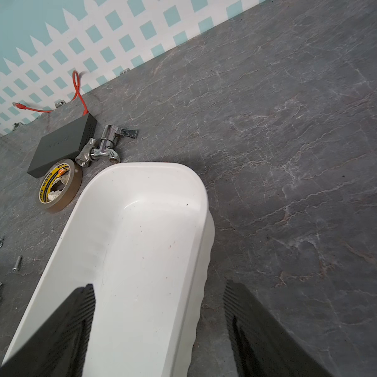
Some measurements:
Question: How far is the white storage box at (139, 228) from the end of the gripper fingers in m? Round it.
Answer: about 0.18 m

